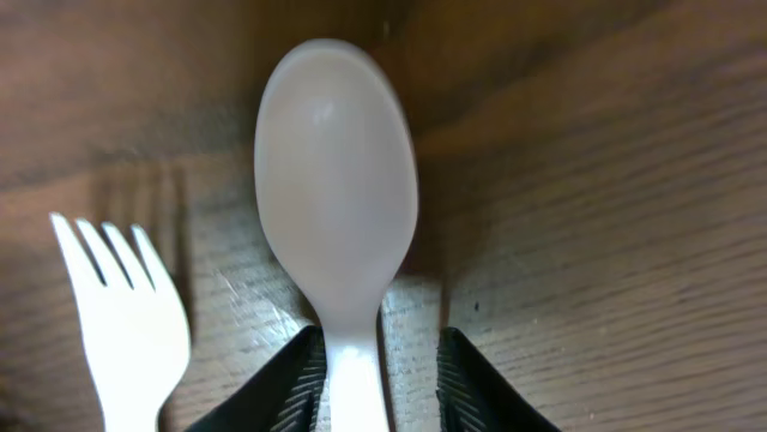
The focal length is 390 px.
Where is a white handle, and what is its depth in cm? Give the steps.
Position in the image: (357, 407)
Endpoints: (330, 384), (380, 378)
Span in pixels = sqrt((380 - 330)^2 + (384 - 378)^2) = 50 px
Physical span: about 1.3 cm
Distance = focal length * physical span / span in pixels = 390 * 1.3 / 50 = 10.1 cm
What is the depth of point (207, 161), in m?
0.08
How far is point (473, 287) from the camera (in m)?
0.10
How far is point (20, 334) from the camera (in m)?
0.10
